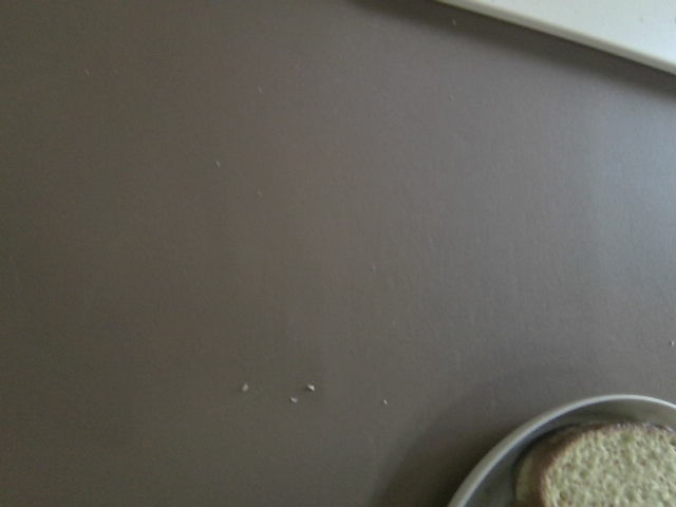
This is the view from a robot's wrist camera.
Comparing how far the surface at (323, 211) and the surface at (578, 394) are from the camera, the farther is the surface at (578, 394).
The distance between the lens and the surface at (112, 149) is eighteen centimetres.
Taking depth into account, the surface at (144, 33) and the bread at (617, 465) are twenty-five centimetres apart.
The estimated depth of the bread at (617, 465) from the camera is nineteen centimetres.
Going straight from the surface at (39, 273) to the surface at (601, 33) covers twenty-eight centimetres.
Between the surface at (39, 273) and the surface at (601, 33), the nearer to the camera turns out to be the surface at (39, 273).
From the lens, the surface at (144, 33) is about eighteen centimetres away.
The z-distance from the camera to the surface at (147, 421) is eighteen centimetres.
